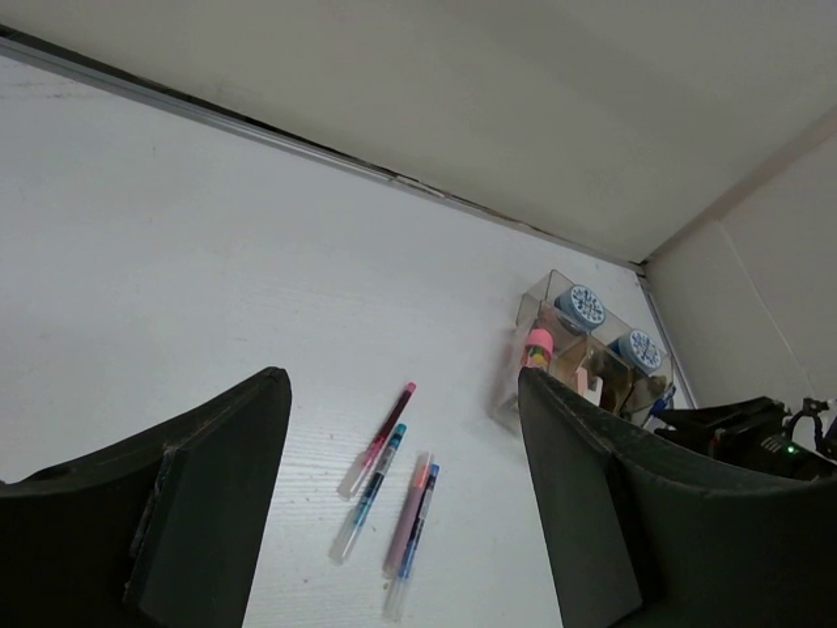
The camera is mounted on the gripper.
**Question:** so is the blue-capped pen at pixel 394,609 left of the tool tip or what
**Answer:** Yes

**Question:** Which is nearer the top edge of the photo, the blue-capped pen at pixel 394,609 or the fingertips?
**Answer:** The fingertips

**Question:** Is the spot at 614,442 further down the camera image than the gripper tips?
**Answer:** Yes

